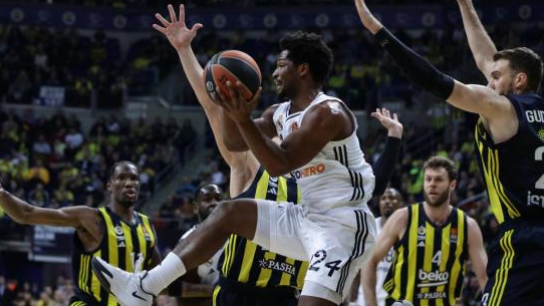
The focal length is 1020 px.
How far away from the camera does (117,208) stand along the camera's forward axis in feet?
31.5

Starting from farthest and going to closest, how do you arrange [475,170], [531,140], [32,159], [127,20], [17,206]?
1. [127,20]
2. [32,159]
3. [475,170]
4. [17,206]
5. [531,140]

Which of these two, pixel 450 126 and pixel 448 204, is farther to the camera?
pixel 450 126

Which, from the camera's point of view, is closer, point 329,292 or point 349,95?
point 329,292

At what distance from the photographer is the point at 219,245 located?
6428mm

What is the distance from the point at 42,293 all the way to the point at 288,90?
15462 mm

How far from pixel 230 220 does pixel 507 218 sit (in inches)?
69.2

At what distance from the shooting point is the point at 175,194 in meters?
26.7

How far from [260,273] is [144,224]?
8.50 feet

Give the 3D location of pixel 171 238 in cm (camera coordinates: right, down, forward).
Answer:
(-216, 182, 2183)

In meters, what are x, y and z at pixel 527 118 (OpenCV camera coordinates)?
(1.59, -0.21, 6.32)

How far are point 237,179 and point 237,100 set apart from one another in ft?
6.49

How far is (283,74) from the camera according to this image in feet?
22.5

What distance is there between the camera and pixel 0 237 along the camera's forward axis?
24.1 meters

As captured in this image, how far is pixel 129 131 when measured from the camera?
29947 mm

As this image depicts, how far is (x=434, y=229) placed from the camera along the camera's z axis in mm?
9205

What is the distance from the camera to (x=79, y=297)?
30.2 feet

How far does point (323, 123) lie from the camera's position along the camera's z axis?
6.48 metres

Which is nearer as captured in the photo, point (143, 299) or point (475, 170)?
point (143, 299)

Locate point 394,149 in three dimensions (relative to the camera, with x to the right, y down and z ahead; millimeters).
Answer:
(1018, -25, 8417)

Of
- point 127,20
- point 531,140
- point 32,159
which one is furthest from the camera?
point 127,20

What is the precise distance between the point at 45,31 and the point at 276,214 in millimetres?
28015

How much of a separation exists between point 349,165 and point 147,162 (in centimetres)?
2211
